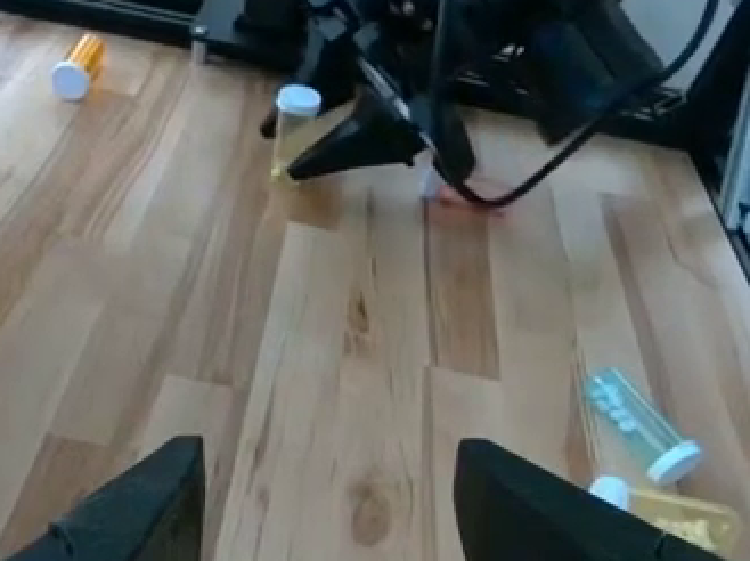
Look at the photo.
The white cap at x=678, y=461 is positioned to the gripper's right.
The white cap at x=678, y=461 lies ahead of the gripper tips, along the gripper axis, by 21.7cm.
